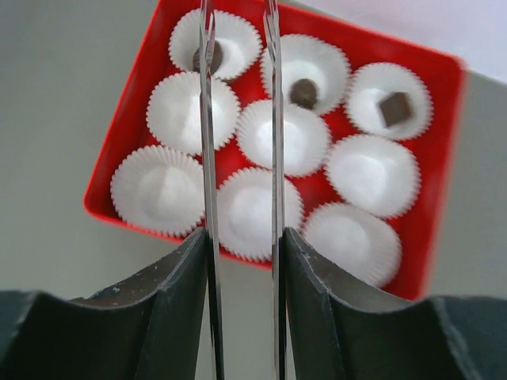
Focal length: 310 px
Prompt: State the distance between the gripper fingertips and the tray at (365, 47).
Response: 21.7 centimeters.

Prompt: Quick one: lateral offset from the jaws to the dark brown chocolate at (217, 59)?
Response: 2.8 centimeters left.

